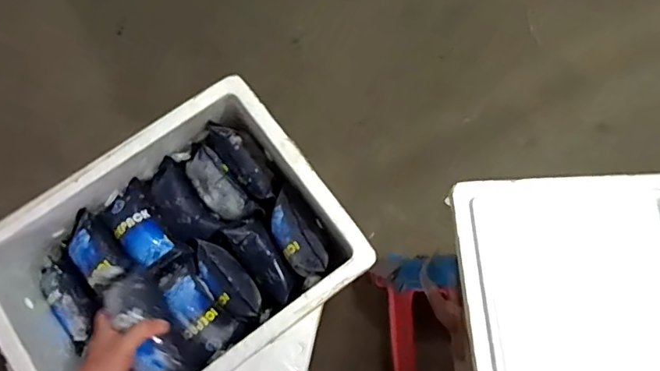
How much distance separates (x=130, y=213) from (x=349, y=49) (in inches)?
39.39

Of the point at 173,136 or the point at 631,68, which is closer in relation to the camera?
the point at 173,136

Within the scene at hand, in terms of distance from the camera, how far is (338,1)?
1610 millimetres

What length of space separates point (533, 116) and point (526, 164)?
16.1 cm

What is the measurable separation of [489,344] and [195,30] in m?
1.322

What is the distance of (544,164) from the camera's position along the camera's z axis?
59.81 inches

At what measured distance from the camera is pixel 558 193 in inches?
34.27

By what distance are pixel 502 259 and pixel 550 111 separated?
905mm

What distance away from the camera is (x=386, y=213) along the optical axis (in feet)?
4.706

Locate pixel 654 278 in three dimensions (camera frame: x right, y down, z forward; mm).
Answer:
(499, 144, 846)

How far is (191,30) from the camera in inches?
64.43

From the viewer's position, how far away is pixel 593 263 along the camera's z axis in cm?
86.0

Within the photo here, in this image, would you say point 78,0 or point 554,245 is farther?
point 78,0

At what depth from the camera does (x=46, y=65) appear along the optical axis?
163.9 centimetres

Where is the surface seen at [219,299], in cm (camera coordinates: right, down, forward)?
(-17.4, 18.0, 78.3)

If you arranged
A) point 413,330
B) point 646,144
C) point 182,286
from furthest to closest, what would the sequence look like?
1. point 646,144
2. point 413,330
3. point 182,286

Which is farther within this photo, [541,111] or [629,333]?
[541,111]

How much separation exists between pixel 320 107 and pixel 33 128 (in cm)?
101.6

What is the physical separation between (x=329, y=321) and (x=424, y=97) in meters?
0.715

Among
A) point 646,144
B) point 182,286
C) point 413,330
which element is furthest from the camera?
point 646,144

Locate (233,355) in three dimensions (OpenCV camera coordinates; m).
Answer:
(-0.132, 0.231, 0.681)

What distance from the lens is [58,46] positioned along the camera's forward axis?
1618 mm

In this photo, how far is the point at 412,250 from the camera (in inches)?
54.70
